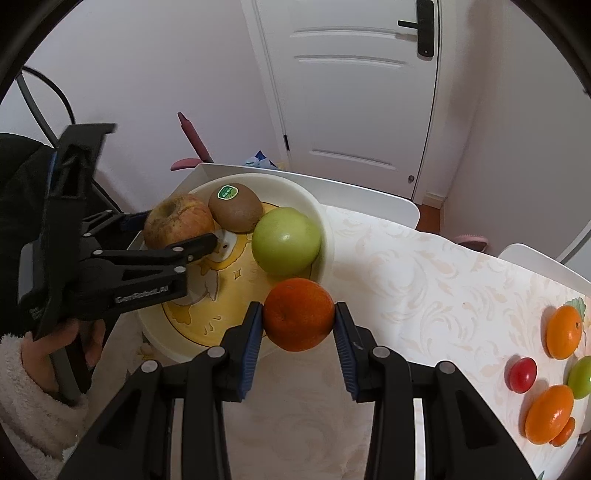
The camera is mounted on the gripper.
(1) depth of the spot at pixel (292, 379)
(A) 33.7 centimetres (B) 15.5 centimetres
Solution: B
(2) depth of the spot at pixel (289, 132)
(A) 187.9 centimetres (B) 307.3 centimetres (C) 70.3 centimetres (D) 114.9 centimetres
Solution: D
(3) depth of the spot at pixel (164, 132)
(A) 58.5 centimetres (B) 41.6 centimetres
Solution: A
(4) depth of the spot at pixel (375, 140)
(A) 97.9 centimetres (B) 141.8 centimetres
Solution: A
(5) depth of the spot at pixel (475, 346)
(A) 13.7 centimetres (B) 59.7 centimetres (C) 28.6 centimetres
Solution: A
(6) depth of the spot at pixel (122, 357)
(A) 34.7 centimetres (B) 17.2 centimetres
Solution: B
